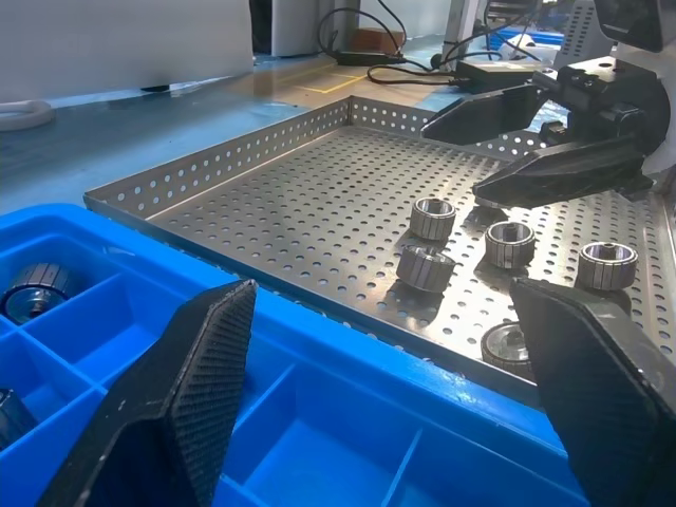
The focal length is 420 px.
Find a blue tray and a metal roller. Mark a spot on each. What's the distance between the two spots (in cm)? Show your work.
Blue tray: at (327, 449), depth ≈ 17.7 cm
Metal roller: at (606, 264), depth ≈ 28.1 cm
Offset across the image ≈ 20.3 cm
Depth offset = 28.1 - 17.7 = 10.4 cm
Straight-line distance = sqrt(offset across the image^2 + depth offset^2) = sqrt(20.3^2 + 10.4^2) = 22.8 cm
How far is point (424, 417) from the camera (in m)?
0.15
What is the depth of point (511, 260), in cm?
30.8
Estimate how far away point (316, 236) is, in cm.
34.0
